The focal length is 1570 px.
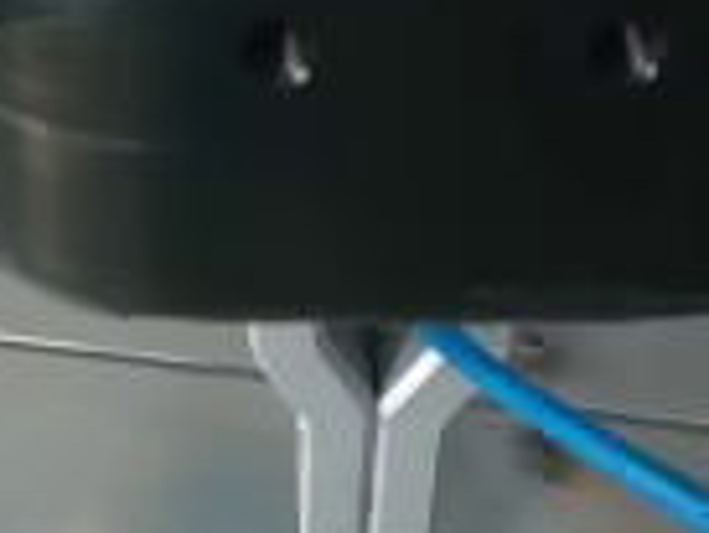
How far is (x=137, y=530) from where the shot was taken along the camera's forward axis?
0.990ft

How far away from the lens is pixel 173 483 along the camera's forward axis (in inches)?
12.28

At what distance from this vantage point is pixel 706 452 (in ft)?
1.10

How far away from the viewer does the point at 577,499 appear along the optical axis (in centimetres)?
32.0

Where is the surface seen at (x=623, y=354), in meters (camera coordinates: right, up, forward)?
(0.060, -0.020, 0.353)

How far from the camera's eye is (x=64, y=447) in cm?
31.6

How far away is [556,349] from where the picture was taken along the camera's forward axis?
35.3cm

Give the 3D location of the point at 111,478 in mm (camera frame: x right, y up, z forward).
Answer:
(-49, -42, 311)

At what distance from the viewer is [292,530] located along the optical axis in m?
0.30

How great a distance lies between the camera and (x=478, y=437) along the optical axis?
331 millimetres

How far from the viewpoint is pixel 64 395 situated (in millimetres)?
327
